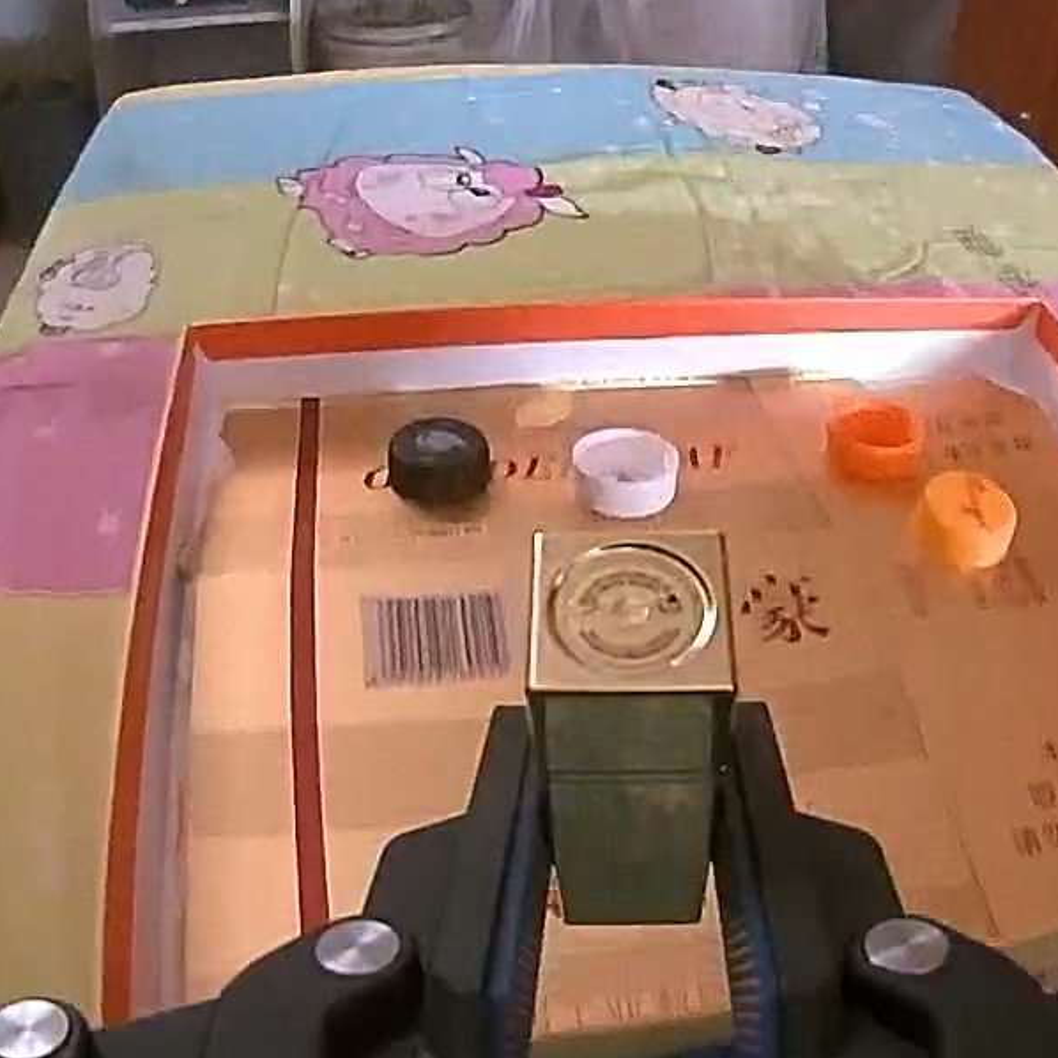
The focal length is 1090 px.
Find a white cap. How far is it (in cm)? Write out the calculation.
Location: (621, 469)
Edge pixels: (572, 474), (680, 474)
Apparent size = 680 - 572 = 108 px
Real size: about 3.1 cm
Depth = focal length * real size / apparent size = 1090 * 3.1 / 108 = 31.3 cm
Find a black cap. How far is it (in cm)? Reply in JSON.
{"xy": [434, 453], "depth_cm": 30.8}
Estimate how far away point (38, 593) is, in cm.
26.6
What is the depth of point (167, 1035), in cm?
7.1
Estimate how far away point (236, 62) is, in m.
1.594
